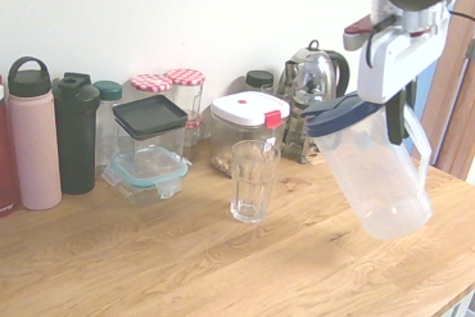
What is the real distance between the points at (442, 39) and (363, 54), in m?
0.172
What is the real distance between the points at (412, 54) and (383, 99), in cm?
8.2
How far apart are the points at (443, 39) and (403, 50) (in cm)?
12.1
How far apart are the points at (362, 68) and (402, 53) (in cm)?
5.8
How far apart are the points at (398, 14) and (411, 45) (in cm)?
5.2
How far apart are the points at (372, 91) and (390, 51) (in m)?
0.051
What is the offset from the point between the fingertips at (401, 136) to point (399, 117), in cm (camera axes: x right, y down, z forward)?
-1.6, -2.6, -3.2
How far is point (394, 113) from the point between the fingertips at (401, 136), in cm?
4.9
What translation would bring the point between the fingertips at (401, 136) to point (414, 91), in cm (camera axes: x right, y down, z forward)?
0.2, -6.1, -3.6
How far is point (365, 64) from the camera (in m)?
0.604
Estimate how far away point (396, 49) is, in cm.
59.7
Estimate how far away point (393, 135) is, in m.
0.717
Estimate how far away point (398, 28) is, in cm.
61.1
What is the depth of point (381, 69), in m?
0.591
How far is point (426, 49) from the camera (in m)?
0.664
